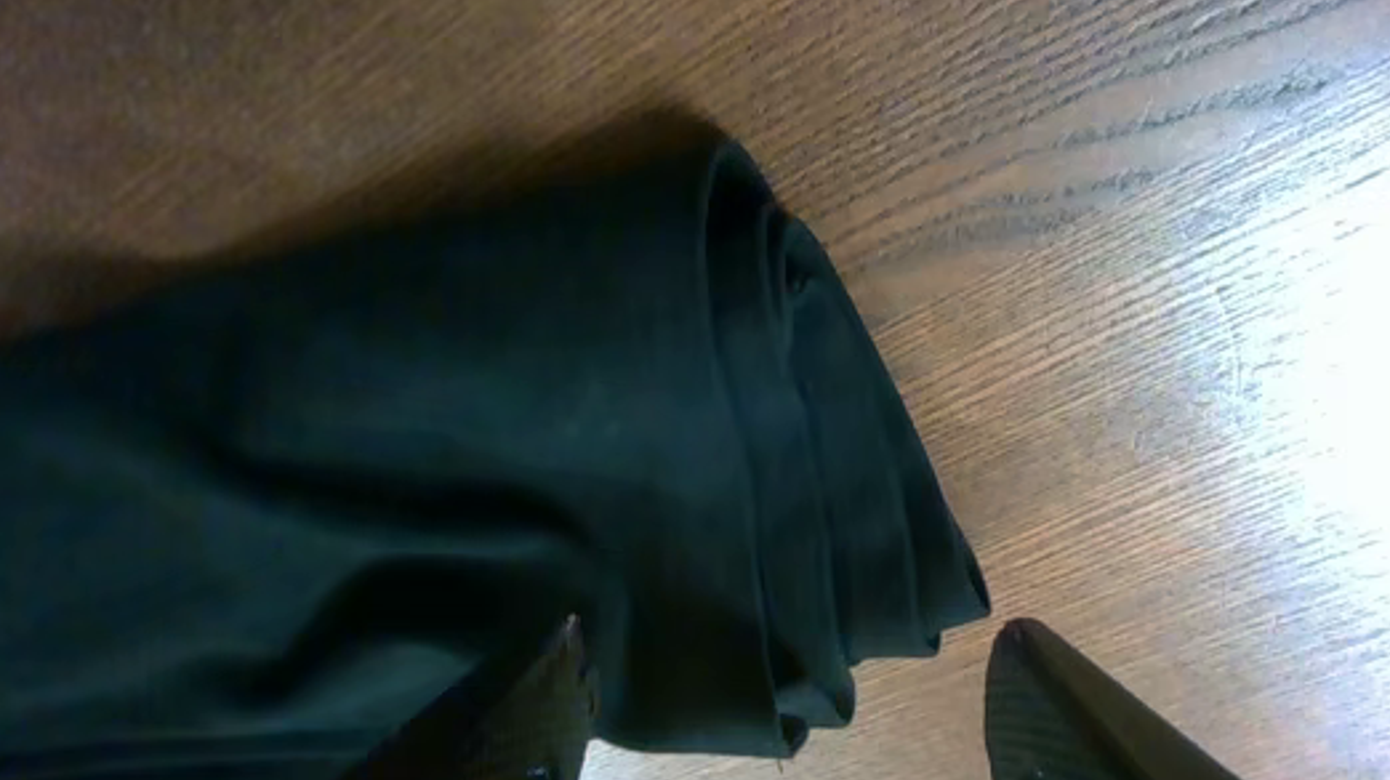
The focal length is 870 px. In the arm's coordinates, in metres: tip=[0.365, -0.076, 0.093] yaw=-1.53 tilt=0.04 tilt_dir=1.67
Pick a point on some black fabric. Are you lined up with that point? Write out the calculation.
Black fabric: pixel (464, 427)
Going straight down, the gripper lands at: (805, 344)
Gap right in the image ≈ -0.071 m
Gap up in the image ≈ -0.020 m
Image right, in the arm's axes = (cos(yaw), sin(yaw)) = (cos(-1.53), sin(-1.53)) = (0.041, -0.999)
Image up, in the arm's axes = (-sin(yaw), cos(yaw)) = (0.999, 0.041)
Move = gap right * image right + gap up * image up = -0.071 * (0.041, -0.999) + (-0.020) * (0.999, 0.041) = (-0.023, 0.070) m
Goal = tip + move = (0.365, -0.076) + (-0.023, 0.070) = (0.342, -0.006) m
Length of the move = sqrt((-0.023)^2 + 0.070^2) = 0.074 m
Lined up (within 0.02 m)? 0.074 >= 0.02, so no
